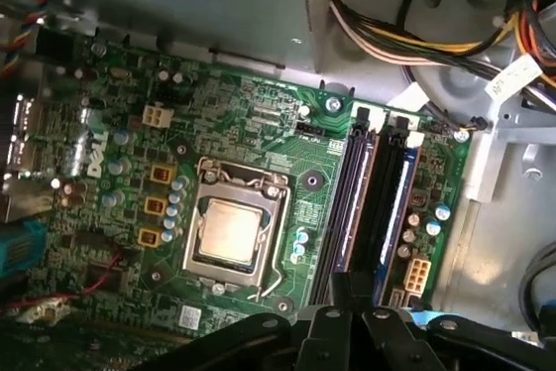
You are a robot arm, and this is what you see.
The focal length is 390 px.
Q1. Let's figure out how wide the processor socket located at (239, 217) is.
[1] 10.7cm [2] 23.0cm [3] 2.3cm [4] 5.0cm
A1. [4] 5.0cm

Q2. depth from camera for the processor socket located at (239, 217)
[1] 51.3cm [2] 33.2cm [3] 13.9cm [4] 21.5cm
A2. [4] 21.5cm

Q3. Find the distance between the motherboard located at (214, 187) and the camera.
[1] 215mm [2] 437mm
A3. [1] 215mm

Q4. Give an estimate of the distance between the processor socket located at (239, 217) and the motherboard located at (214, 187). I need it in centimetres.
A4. 2.1cm

